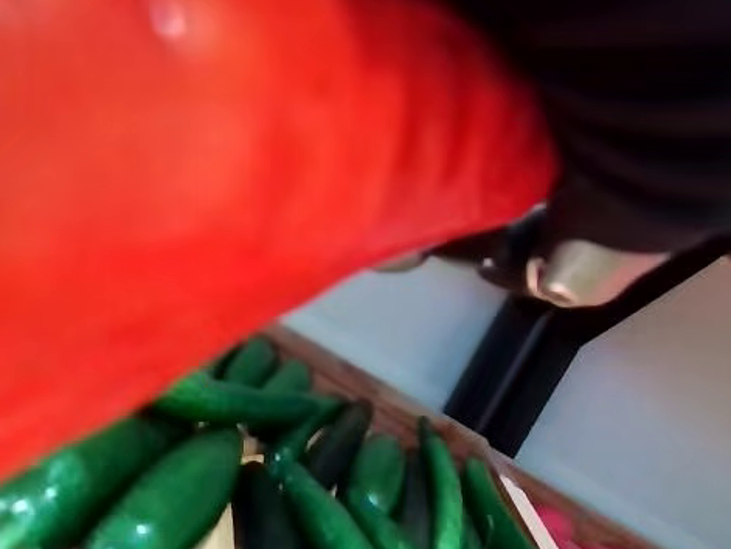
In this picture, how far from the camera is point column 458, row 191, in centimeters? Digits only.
6.7
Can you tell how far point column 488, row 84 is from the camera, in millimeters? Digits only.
63
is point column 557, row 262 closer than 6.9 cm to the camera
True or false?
False
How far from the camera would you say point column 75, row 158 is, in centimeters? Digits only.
4.2
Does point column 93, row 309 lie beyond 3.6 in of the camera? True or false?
False
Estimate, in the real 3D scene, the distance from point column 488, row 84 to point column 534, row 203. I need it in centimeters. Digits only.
2.4
